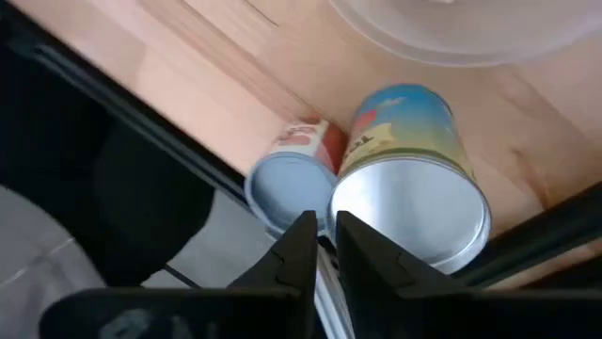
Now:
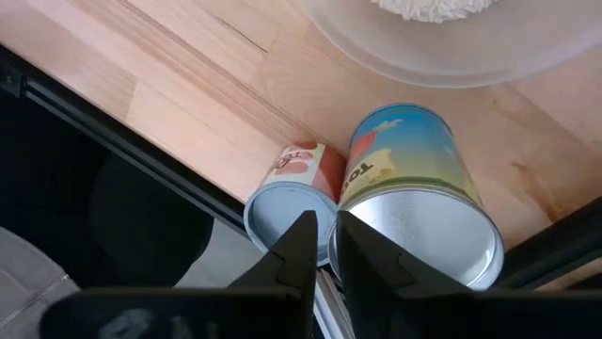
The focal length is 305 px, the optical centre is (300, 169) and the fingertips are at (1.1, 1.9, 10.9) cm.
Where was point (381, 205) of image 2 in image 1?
[378, 174]
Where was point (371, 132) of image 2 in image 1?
[373, 108]
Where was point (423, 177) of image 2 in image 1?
[420, 148]
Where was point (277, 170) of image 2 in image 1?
[280, 142]
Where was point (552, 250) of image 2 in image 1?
[541, 235]
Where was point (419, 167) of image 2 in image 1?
[417, 139]
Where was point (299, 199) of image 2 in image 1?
[300, 170]
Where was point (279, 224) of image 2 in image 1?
[280, 195]
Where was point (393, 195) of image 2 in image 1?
[390, 164]
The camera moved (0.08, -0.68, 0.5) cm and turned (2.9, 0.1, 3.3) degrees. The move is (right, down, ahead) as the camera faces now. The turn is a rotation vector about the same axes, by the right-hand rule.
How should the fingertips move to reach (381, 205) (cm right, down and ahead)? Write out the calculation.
Same point in image 1: (378, 174)
Lens distortion: small
With the camera's turn undone = (378, 174) rotated by (-2.9, -0.1, -3.3) degrees = (378, 185)
Disparity in y = 185 − 205 = -20 px
Pixels from centre = 185 − 169 = 16 px
Depth = (focal length × move down − pixels from centre × move ahead) ÷ disparity = (305 × (-0.68) − 16 × 0.5) ÷ (-20) = (-207.4 − 8) ÷ (-20) = -215.4 ÷ (-20) = 10.8 cm
Right of the camera = (x − centre x) × depth ÷ focal length = (381 − 300) × 10.8 ÷ 305 = 2.9 cm
Down from the camera = (y − centre y) × depth ÷ focal length = (205 − 169) × 10.8 ÷ 305 = 1.3 cm
From the fingertips = (right, down, depth) − fingertips = (2.9, 1.3, 10.8) − (1.1, 1.9, 10.9) = (1.8, -0.6, -0.1) cm
Between the fingers? yes
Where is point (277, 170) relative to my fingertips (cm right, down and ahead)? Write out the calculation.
Same point in image 1: (280, 142)
Lens distortion: small, but there's too little parallax to triangulate reliably
Depth by eye ≈ 18.3 cm
Right of the camera = (x − centre x) × depth ÷ focal length = (277 − 300) × 18.3 ÷ 305 = -1.4 cm
Down from the camera = (y − centre y) × depth ÷ focal length = (170 − 169) × 18.3 ÷ 305 = 0.1 cm
From the fingertips = (right, down, depth) − fingertips = (-1.4, 0.1, 18.3) − (1.1, 1.9, 10.9) = (-2.5, -1.8, 7.4) cm
Between the fingers? no
